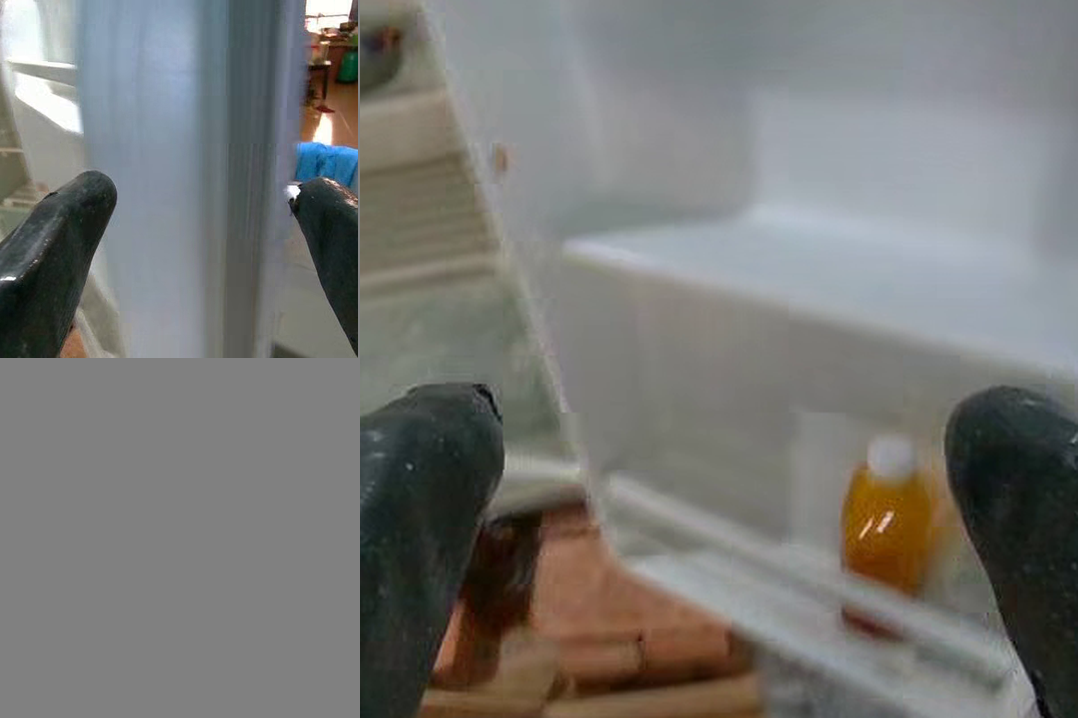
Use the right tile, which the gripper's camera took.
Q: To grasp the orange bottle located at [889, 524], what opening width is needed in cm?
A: Looks like 5.8 centimetres.
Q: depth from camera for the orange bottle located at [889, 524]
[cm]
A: It's about 45.7 centimetres away.
